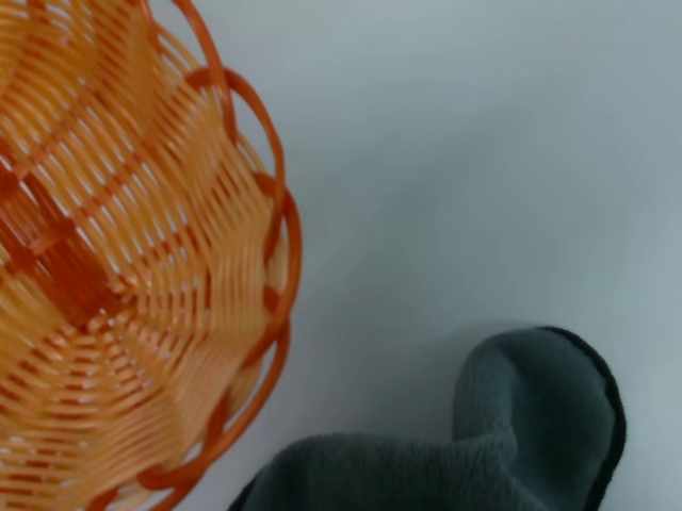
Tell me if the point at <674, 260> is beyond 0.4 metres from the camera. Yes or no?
no

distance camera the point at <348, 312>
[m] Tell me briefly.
Depth: 0.287 metres.

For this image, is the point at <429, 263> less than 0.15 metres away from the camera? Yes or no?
no

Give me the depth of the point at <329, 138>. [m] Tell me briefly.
Depth: 0.297 metres.

